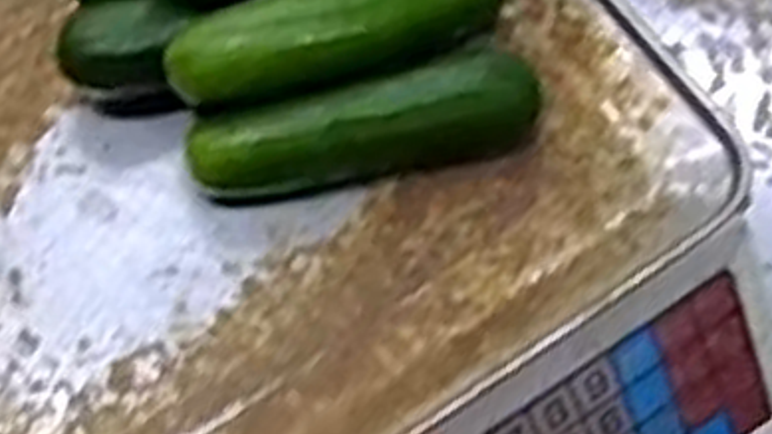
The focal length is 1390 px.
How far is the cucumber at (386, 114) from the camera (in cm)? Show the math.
Edge pixels: (192, 179), (539, 85)
Real size ≈ 11.8 cm
Size in the image = √((539 − 192)² + (179 − 85)²) = 360 px
Depth = focal length × real size / size in the image = 1390 × 11.8 / 360 = 45.6 cm
